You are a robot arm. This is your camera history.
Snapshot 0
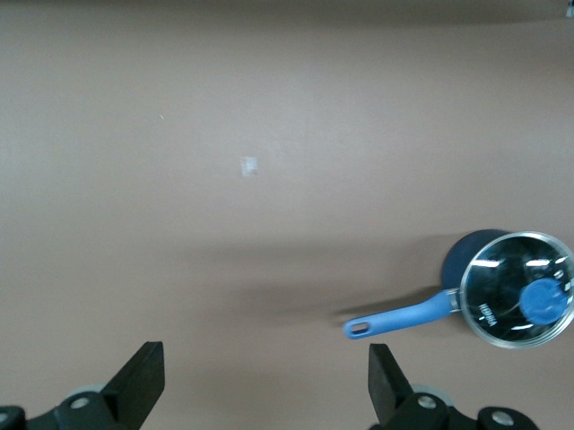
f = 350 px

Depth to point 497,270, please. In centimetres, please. 49.0 cm.
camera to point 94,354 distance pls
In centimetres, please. 59.1 cm.
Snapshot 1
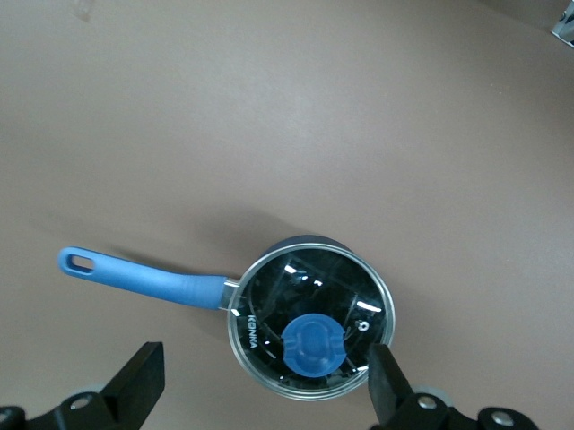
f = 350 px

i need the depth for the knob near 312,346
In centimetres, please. 32.2 cm.
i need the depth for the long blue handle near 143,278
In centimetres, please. 34.5 cm.
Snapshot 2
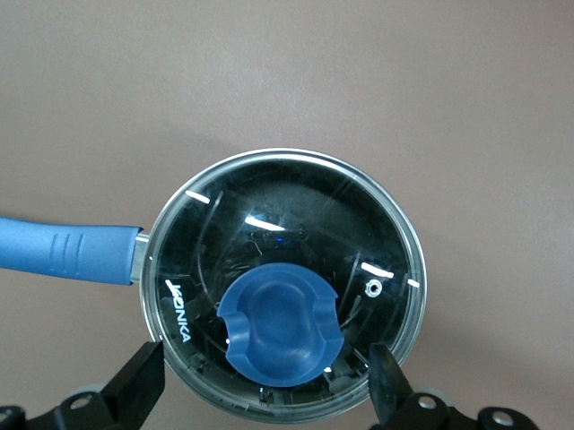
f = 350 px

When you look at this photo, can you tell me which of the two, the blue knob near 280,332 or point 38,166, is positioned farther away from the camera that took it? Point 38,166.
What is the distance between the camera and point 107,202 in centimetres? 28.9 cm.
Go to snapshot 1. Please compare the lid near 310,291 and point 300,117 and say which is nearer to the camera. The lid near 310,291.
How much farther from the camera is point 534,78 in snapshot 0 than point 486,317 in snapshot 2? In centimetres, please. 24.2 cm.
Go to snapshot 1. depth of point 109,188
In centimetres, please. 42.8 cm.
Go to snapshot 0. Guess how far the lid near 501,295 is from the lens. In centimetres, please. 49.1 cm.
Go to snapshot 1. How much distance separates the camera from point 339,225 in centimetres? 43.2 cm.
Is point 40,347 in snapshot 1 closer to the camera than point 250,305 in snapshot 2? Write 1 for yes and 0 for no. 0
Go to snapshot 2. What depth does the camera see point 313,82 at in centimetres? 27.6 cm.
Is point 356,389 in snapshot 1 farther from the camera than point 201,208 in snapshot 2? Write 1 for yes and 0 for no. 1
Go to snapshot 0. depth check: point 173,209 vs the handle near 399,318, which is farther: Point 173,209.
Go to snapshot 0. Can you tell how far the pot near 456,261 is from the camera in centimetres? 52.6 cm.
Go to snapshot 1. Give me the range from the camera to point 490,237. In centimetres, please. 43.2 cm.
